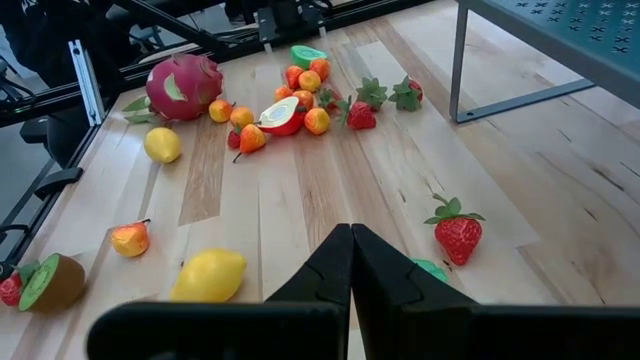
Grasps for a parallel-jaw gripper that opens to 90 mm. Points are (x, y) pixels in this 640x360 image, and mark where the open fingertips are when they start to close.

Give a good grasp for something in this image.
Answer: [[412, 229], [498, 243]]

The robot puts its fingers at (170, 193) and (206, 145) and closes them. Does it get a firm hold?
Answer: No

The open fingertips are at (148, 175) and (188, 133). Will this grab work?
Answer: Yes

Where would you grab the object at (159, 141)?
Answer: [[145, 165], [189, 140]]

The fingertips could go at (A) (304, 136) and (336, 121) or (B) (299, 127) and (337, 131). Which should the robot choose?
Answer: A

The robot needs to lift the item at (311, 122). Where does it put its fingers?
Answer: [[306, 137], [332, 120]]

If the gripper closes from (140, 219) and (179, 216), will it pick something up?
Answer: No

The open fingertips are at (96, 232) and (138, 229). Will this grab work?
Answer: No

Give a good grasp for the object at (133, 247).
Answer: [[103, 252], [168, 236]]

